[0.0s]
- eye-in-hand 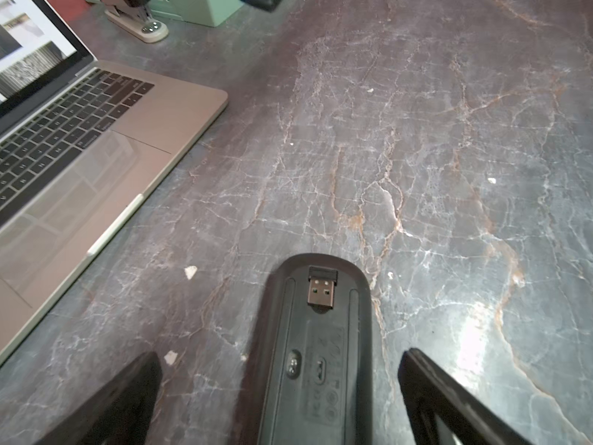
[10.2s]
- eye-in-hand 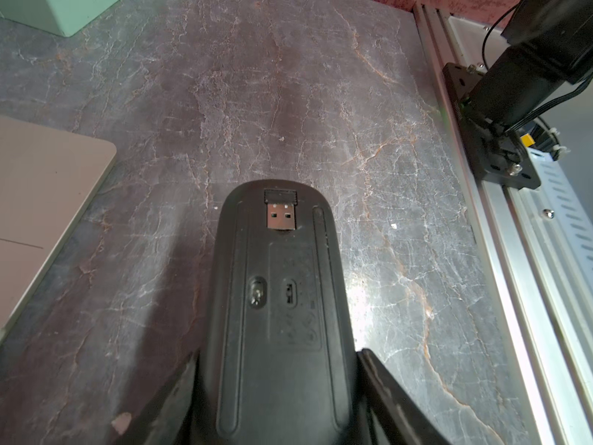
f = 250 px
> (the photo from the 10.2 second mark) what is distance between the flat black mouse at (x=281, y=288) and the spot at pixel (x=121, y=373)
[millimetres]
110 millimetres
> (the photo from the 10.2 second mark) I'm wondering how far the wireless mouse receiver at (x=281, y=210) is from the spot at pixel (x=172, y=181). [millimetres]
125 millimetres
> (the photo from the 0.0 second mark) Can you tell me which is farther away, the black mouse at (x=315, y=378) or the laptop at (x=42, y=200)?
the laptop
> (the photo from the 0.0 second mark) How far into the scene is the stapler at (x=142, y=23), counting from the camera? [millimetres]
333 millimetres
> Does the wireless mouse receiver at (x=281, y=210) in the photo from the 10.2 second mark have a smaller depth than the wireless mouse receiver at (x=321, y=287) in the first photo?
yes
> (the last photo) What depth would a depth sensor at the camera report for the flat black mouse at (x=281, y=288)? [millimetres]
90 millimetres
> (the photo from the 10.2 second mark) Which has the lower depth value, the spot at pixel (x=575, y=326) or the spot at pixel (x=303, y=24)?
the spot at pixel (x=575, y=326)
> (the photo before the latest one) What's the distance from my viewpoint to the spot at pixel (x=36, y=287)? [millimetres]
157 millimetres
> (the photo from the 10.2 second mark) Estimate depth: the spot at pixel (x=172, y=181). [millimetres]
190 millimetres
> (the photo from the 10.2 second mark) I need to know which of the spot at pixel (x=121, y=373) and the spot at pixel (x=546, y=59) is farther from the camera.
the spot at pixel (x=546, y=59)
